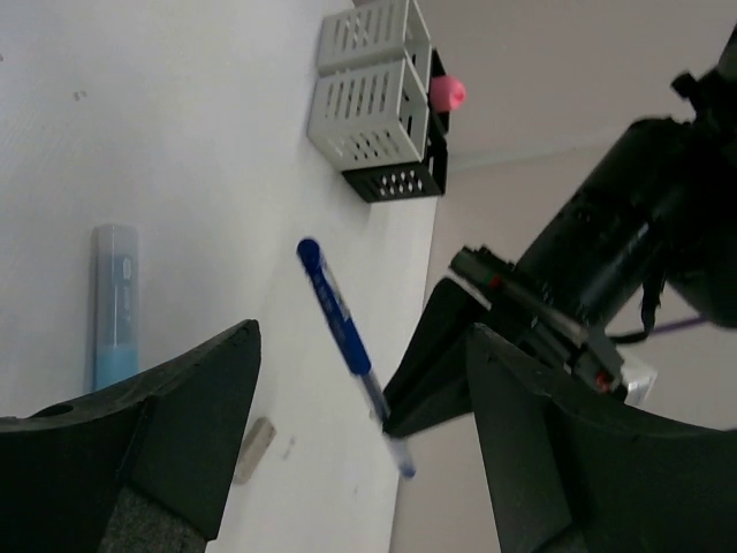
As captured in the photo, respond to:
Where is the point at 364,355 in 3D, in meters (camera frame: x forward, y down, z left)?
(0.187, 0.034, 0.006)

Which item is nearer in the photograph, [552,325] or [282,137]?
[552,325]

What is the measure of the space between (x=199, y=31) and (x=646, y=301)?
367mm

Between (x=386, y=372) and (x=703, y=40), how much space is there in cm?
63.8

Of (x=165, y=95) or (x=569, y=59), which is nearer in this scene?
(x=165, y=95)

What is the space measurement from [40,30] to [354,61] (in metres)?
0.30

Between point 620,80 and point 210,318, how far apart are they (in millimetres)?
693

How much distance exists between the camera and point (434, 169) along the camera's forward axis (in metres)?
0.59

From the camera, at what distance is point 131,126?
293mm

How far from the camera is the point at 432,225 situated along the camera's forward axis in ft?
2.89

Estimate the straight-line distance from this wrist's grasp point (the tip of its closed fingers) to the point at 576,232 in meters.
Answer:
0.14

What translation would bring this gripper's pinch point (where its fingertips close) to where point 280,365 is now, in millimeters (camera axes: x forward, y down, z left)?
(281, 69, 88)

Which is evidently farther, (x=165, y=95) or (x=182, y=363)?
(x=165, y=95)

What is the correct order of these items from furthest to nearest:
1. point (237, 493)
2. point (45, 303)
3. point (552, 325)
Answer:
point (237, 493)
point (45, 303)
point (552, 325)

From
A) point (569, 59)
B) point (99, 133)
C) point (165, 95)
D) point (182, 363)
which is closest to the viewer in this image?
point (182, 363)

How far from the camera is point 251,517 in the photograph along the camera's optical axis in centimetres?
38.5

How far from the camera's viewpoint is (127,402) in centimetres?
8.0

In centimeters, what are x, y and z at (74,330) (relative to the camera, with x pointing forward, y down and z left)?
(25.5, 3.2, 17.4)

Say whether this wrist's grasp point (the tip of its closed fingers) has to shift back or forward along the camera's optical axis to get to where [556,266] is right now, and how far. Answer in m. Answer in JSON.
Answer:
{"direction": "forward", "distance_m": 0.073}

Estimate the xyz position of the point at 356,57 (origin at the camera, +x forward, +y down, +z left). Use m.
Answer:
(0.481, -0.231, 0.024)

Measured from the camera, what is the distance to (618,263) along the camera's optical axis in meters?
0.21

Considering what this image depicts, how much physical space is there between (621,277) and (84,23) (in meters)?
0.33

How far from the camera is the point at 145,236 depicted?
30.0cm

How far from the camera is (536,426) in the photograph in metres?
0.08

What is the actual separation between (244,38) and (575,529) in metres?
0.44

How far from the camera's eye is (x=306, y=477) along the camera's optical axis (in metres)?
0.46

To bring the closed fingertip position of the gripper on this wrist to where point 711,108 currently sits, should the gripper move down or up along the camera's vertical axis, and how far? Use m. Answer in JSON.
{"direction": "up", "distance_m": 0.098}
